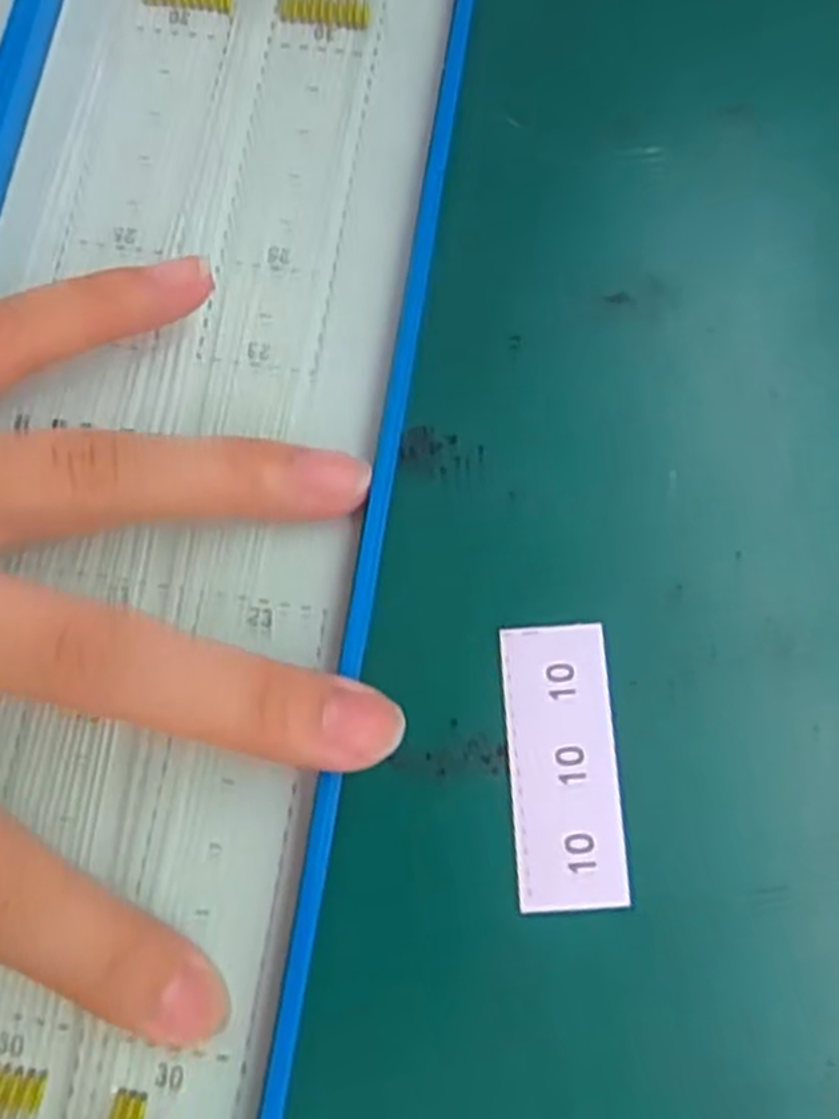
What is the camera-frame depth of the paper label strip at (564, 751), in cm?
16.3
